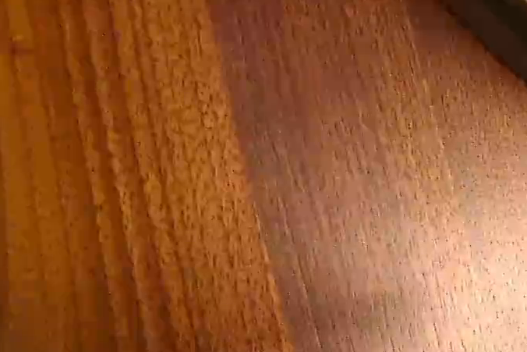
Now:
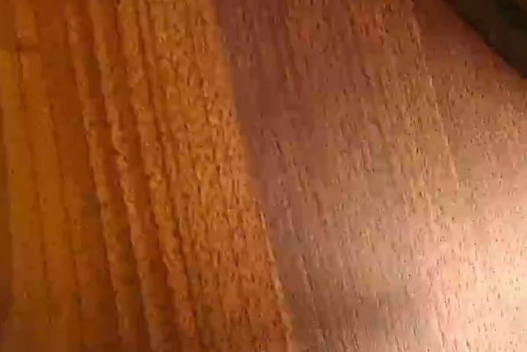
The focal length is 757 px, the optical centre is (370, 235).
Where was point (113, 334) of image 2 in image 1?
[109, 336]
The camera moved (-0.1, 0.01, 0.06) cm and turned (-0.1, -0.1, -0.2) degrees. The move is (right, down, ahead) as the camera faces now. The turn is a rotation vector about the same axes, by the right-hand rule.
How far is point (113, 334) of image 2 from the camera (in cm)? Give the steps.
Same point in image 1: (109, 336)
Lens distortion: small
Without the rotation = (109, 336) rotated by (0.1, 0.1, 0.2) degrees = (110, 334)
Disparity in x = 110 - 113 = -3 px, too small to triangulate
Estimated depth ~ 24.9 cm
